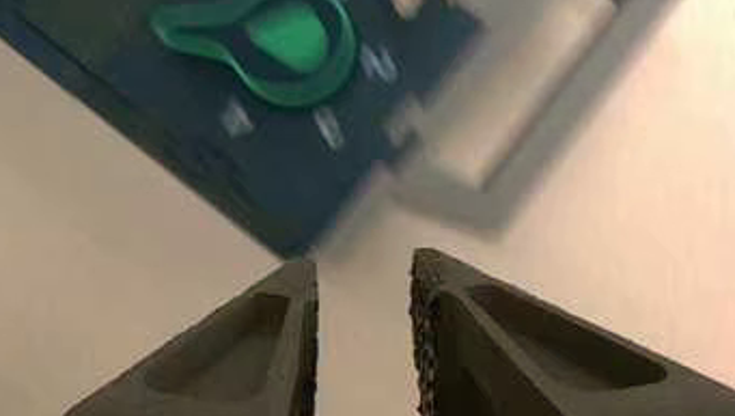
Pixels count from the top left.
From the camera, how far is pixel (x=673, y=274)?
41.0cm
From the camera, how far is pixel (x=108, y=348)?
40.1cm
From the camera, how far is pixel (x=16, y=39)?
31.7cm
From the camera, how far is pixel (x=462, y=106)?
32.1cm
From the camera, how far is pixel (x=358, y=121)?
31.9cm
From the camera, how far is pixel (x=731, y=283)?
41.1cm
